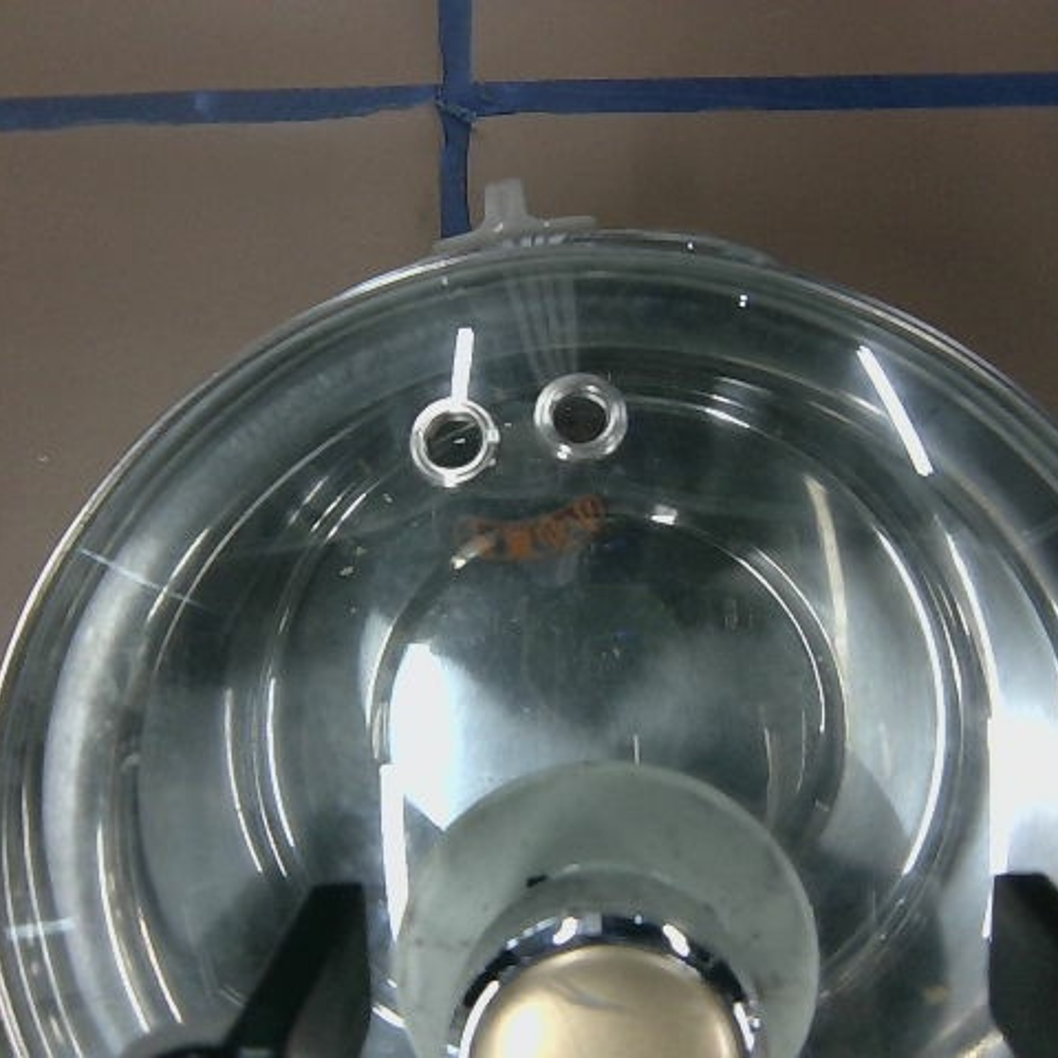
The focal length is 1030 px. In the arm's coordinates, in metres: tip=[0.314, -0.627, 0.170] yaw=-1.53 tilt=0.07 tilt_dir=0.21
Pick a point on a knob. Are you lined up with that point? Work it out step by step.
Knob: pixel (602, 1017)
Going straight down, the gripper lands at: (670, 898)
Offset right in the picture ~ -0.010 m
Offset up in the picture ~ -0.008 m
Picture right, in the arm's axes = (cos(yaw), sin(yaw)) = (cos(-1.53), sin(-1.53)) = (0.041, -0.999)
Picture up, in the arm's axes = (-sin(yaw), cos(yaw)) = (0.999, 0.041)
Move = offset right * picture right + offset up * picture up = -0.010 * (0.041, -0.999) + (-0.008) * (0.999, 0.041) = (-0.008, 0.010) m
New position = tip + move = (0.314, -0.627) + (-0.008, 0.010) = (0.306, -0.617) m
Length of the move = sqrt((-0.008)**2 + 0.010**2) = 0.013 m
Lined up (within 0.02 m)? 0.013 < 0.02, so yes
